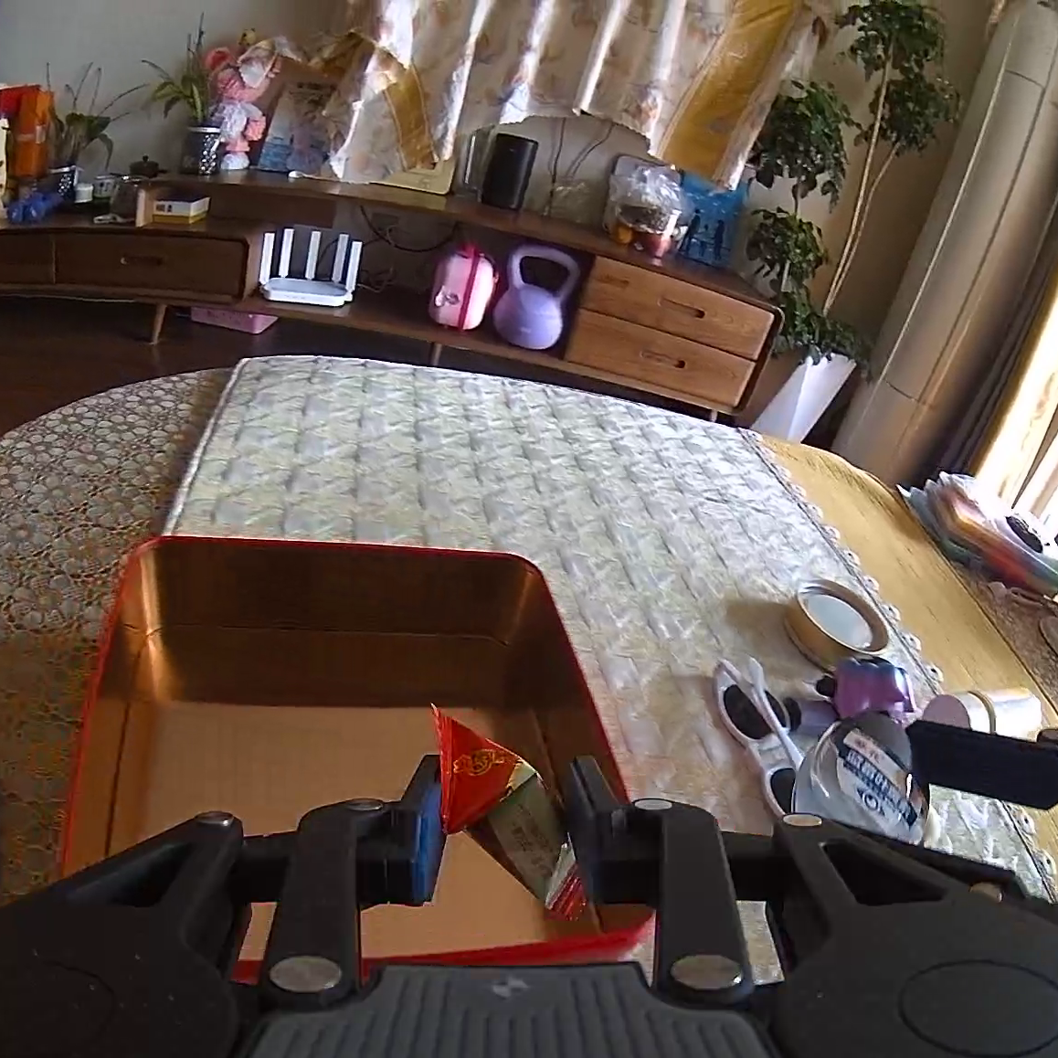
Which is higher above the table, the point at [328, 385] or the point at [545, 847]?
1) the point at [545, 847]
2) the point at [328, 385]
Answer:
1)
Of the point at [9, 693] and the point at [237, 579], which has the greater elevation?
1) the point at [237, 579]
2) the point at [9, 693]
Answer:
1)
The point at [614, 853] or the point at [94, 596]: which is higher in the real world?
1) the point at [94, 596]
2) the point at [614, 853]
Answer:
2)
